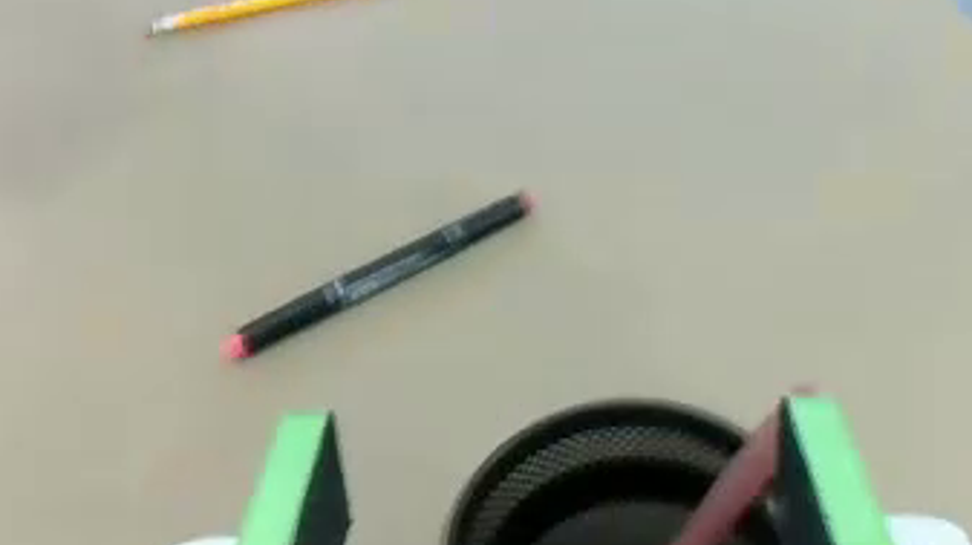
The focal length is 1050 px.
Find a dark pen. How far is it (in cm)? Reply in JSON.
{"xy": [411, 258], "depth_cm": 40.7}
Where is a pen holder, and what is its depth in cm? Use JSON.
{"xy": [563, 517], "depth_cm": 27.9}
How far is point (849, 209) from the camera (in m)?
0.409
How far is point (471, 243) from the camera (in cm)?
41.6
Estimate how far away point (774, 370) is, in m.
0.362
